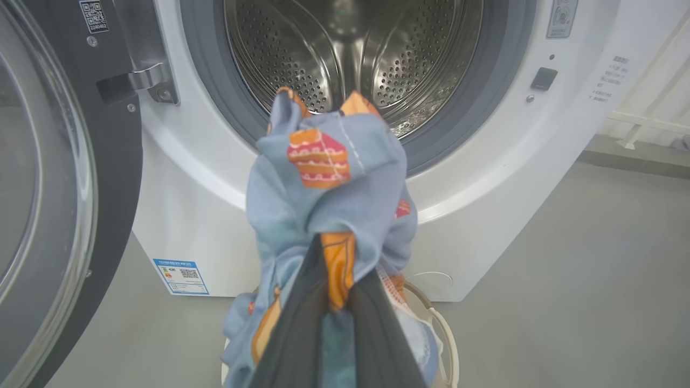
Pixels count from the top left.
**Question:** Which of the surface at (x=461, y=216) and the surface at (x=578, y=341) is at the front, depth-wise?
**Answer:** The surface at (x=461, y=216)

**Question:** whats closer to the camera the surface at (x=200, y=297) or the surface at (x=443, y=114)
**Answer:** The surface at (x=443, y=114)

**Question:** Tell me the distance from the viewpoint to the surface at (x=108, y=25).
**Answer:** Around 19.1 cm

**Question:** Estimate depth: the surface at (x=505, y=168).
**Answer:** Around 34.2 cm

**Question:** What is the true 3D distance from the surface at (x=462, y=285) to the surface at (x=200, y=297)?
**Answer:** Around 50.0 cm

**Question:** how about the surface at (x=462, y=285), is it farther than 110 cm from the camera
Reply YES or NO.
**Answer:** NO

